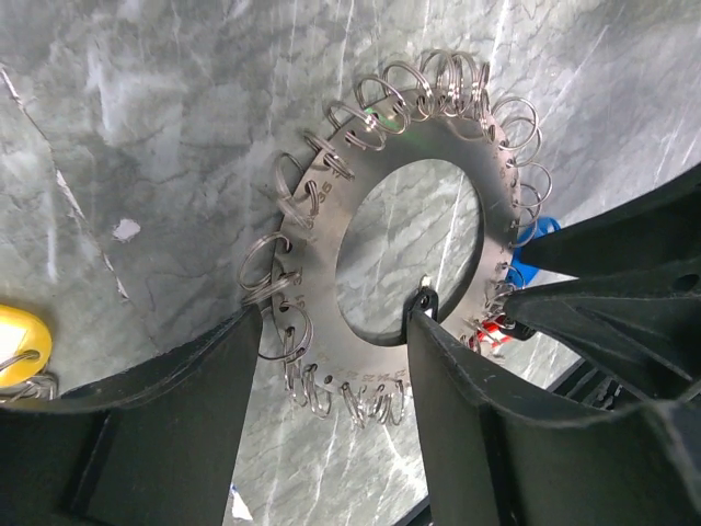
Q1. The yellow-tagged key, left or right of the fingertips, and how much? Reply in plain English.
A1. From here, 7.8 centimetres left.

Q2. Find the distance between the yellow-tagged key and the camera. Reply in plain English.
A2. I'd say 11.0 centimetres.

